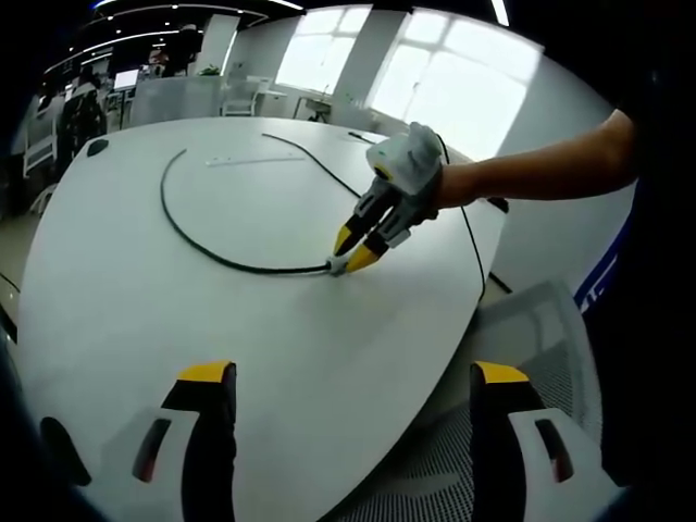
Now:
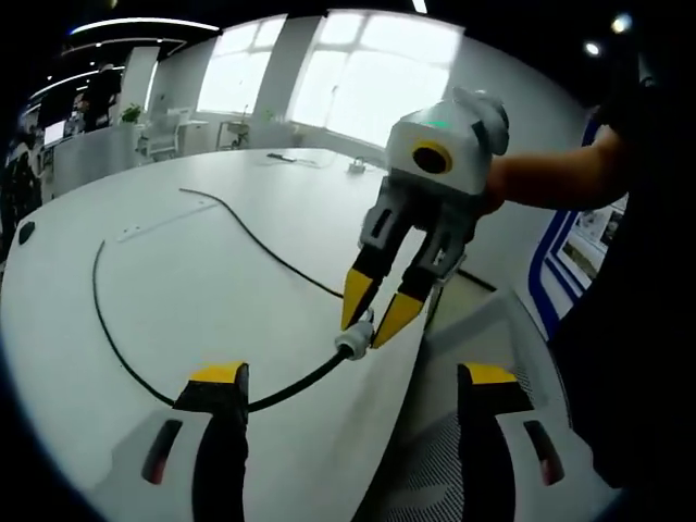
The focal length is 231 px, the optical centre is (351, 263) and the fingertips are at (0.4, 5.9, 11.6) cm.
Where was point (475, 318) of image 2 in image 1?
[523, 297]
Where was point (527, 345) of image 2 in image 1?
[570, 324]
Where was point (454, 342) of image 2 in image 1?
[501, 316]
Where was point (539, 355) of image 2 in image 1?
[578, 331]
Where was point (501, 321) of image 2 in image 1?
[548, 302]
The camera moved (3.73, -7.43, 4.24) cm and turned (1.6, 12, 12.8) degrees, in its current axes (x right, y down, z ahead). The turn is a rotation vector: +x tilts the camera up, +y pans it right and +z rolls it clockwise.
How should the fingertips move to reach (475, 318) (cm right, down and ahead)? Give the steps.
Same point in image 1: (523, 297)
Lens distortion: too large to triangulate
Depth by eye: about 30.3 cm
Right of the camera: about 18.5 cm
Down from the camera: about 8.2 cm
Offset = (right, down, depth) - fingertips = (18.5, 8.2, 30.3) - (0.4, 5.9, 11.6) = (18.1, 2.3, 18.7) cm
Between the fingers? no
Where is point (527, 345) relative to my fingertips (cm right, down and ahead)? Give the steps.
Same point in image 1: (570, 324)
Lens distortion: too large to triangulate
Depth by eye: about 20.2 cm
Right of the camera: about 20.9 cm
Down from the camera: about 9.7 cm
Offset = (right, down, depth) - fingertips = (20.9, 9.7, 20.2) - (0.4, 5.9, 11.6) = (20.5, 3.8, 8.6) cm
Between the fingers? no
